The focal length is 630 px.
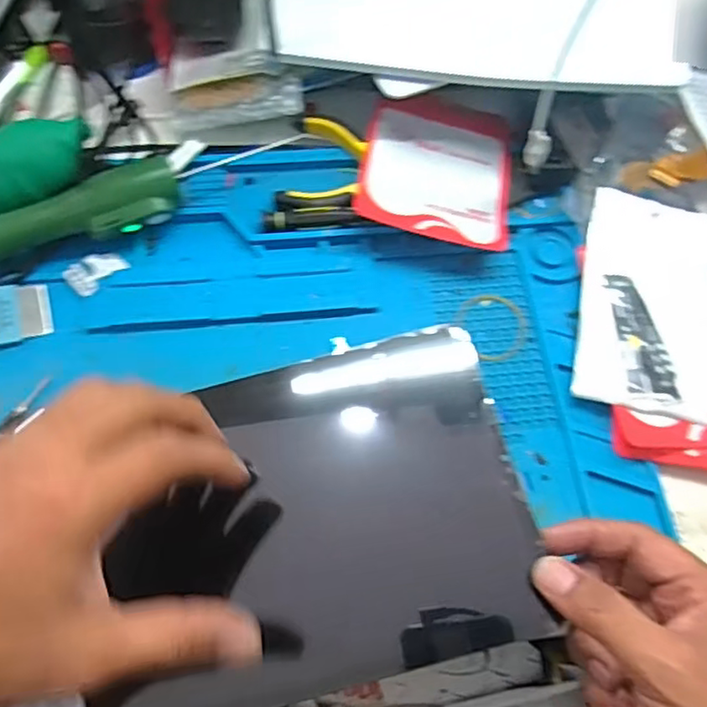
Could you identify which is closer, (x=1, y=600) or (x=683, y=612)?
(x=1, y=600)

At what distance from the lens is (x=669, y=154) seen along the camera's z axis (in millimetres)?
473

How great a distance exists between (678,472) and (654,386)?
0.183ft

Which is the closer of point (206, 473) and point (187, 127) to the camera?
point (206, 473)

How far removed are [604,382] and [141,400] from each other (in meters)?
0.281

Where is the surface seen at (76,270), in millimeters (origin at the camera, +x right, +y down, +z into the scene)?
(-183, -55, 418)

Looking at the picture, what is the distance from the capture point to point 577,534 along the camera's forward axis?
32.0cm

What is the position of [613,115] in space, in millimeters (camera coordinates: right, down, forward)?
(197, -180, 488)

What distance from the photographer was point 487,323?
432 mm

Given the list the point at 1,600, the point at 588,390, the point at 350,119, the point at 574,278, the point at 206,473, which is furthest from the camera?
the point at 350,119

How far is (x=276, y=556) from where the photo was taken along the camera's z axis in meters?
0.747

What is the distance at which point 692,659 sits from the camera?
258 millimetres

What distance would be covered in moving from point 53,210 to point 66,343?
0.085 metres

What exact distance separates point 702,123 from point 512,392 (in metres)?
0.262

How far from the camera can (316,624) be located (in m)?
0.730

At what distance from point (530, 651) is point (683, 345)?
218 millimetres

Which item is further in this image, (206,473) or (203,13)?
(203,13)

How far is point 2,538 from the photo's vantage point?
22.1 cm

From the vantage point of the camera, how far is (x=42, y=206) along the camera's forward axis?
40.4 cm

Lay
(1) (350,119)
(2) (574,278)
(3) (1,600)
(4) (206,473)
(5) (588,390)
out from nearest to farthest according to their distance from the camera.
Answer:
1. (3) (1,600)
2. (4) (206,473)
3. (5) (588,390)
4. (2) (574,278)
5. (1) (350,119)

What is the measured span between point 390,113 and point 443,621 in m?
0.531

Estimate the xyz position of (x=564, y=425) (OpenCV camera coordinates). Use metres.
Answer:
(0.133, 0.045, 0.399)

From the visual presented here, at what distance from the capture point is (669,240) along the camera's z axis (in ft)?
1.481
